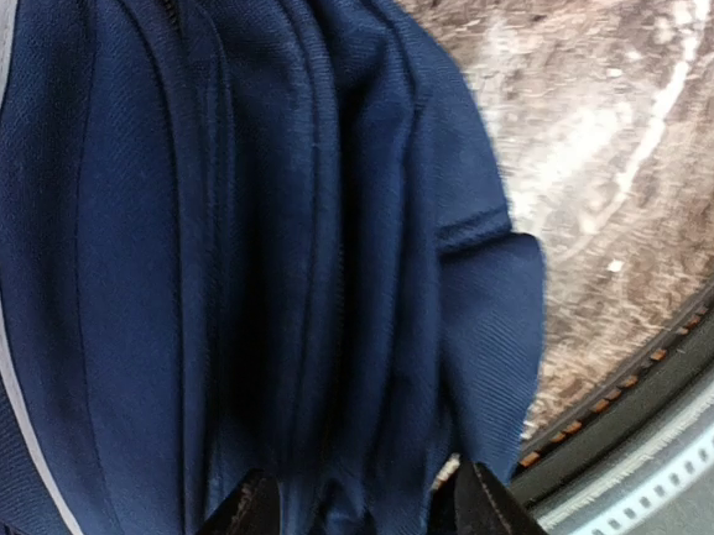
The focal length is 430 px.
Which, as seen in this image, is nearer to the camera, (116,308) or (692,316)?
(116,308)

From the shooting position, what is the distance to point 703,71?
0.11 m

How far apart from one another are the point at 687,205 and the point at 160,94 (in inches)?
7.27

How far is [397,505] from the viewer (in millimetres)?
96

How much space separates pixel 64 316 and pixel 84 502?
6.3cm

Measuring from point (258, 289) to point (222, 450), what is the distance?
47 mm

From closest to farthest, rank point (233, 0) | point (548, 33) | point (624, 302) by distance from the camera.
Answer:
point (233, 0) → point (548, 33) → point (624, 302)

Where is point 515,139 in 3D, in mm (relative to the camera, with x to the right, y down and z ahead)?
(51, -42, 127)

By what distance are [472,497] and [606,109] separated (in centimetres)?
12.8

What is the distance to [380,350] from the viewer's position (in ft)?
0.31

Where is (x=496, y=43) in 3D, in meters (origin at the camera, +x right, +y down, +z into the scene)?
(0.045, -0.071, 0.117)

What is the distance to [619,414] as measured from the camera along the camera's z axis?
162 mm

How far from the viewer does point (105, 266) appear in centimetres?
9.7

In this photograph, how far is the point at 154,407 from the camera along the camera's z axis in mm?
101

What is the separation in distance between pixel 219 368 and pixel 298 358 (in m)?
0.02

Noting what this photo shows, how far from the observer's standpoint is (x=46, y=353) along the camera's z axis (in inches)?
3.76

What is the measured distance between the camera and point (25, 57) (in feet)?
0.28

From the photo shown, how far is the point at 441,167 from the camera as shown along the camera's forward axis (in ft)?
0.32

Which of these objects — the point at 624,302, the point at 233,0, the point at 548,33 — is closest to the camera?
the point at 233,0

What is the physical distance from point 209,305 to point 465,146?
0.07 metres

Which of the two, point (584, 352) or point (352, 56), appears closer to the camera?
point (352, 56)

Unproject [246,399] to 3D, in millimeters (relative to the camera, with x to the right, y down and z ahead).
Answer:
(-28, 34, 103)

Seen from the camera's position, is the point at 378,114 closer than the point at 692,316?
Yes
